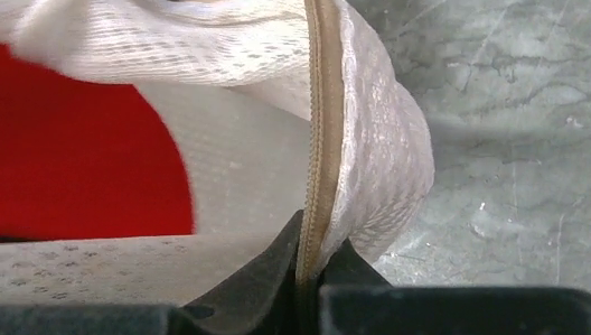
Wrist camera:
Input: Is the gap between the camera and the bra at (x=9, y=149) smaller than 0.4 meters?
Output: yes
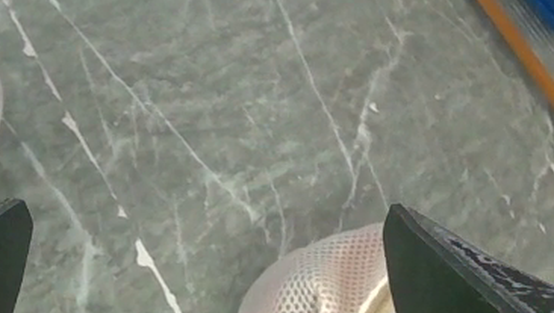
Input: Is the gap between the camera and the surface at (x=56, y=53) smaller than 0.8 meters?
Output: yes
